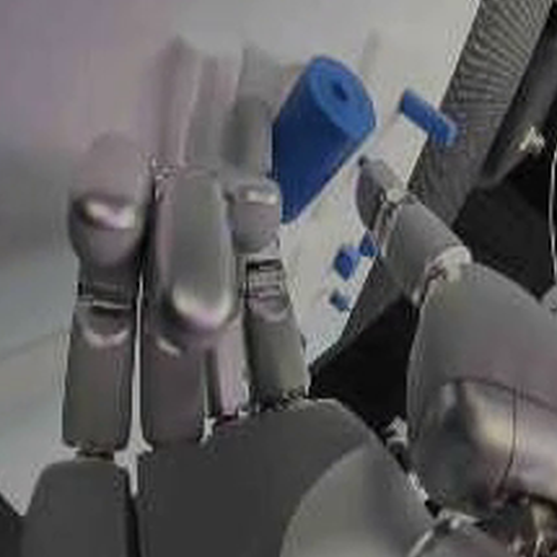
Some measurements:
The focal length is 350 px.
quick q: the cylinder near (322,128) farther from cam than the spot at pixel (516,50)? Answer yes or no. no
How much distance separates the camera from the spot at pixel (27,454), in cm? I'd say 16.8 cm.
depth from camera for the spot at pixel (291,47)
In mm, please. I'd estimate 136 mm.
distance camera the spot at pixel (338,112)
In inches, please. Close to 4.8 in.
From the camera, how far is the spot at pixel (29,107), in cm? Its depth is about 8.4 cm.
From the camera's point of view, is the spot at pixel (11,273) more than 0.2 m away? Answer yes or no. no
